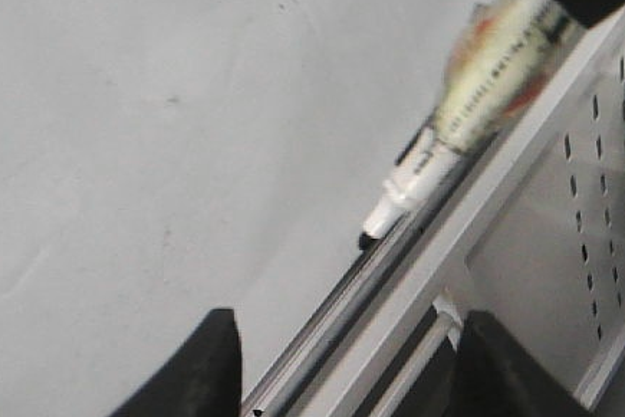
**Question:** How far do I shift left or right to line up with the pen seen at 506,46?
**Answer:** 4.2 centimeters right

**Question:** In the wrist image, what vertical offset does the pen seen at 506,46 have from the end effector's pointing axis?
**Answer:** 3.5 centimeters up

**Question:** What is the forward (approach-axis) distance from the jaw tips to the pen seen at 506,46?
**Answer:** ~8.1 centimeters

